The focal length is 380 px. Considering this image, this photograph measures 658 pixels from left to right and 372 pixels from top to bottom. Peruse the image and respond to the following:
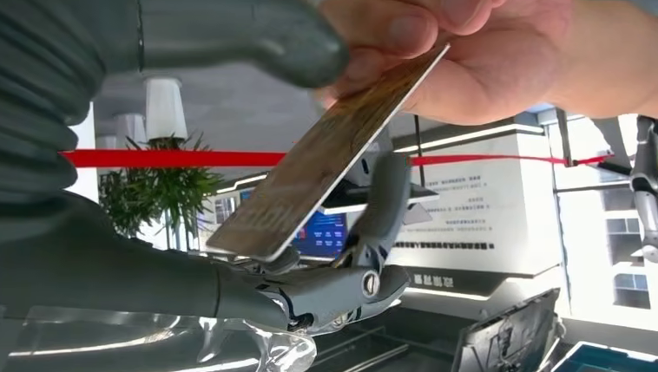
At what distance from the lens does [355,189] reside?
1123 millimetres

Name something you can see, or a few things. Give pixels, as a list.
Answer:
- thin brownish ID card (325, 154)

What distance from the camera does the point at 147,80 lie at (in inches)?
109.43

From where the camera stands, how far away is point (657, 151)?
157.1 cm

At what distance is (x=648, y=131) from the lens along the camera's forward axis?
158.6 cm

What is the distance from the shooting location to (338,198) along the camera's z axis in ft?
3.609

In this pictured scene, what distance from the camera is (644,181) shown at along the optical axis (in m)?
1.576

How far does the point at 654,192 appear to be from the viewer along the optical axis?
5.101ft
